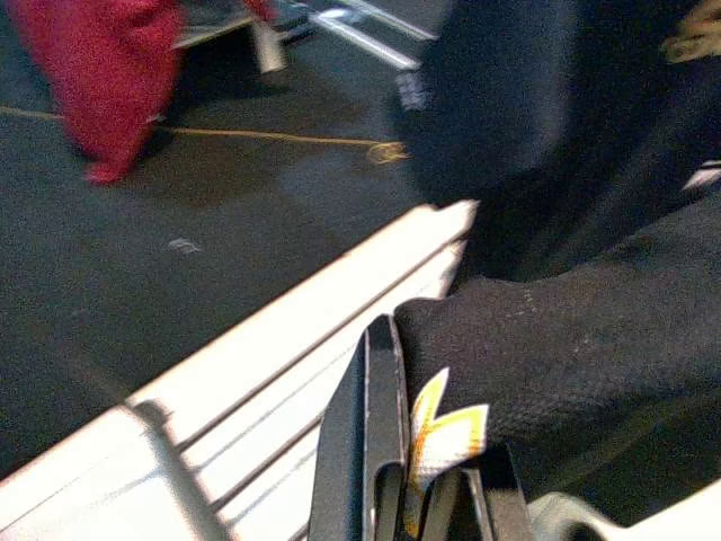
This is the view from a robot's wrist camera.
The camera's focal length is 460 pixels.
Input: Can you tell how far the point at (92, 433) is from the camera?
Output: 84.7 cm.
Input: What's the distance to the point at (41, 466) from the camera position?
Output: 81.3 cm.
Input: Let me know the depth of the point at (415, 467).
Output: 6.9 cm.
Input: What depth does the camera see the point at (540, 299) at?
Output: 8.8 cm.
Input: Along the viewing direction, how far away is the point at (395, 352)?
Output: 8.4 cm.
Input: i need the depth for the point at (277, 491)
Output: 80.2 cm.
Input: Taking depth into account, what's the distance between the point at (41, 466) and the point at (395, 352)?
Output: 99.4 cm.
